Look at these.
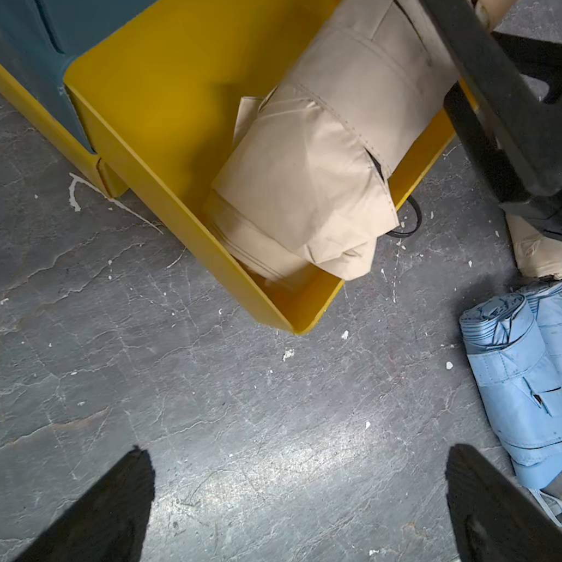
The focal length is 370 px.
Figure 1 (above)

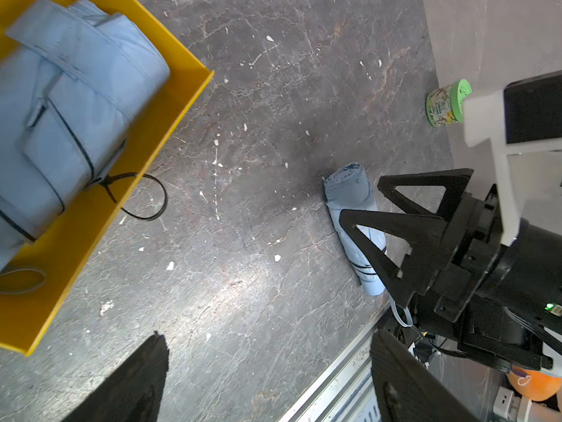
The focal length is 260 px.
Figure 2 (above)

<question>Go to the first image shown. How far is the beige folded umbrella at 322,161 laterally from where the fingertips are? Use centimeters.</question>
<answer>right 0.9 centimetres</answer>
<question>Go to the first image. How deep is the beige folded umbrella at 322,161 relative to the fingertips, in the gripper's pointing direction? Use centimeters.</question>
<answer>8.8 centimetres</answer>
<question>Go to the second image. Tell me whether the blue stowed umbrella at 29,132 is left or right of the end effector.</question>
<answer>left</answer>
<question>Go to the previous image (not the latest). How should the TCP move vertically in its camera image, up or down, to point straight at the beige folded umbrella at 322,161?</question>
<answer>up</answer>
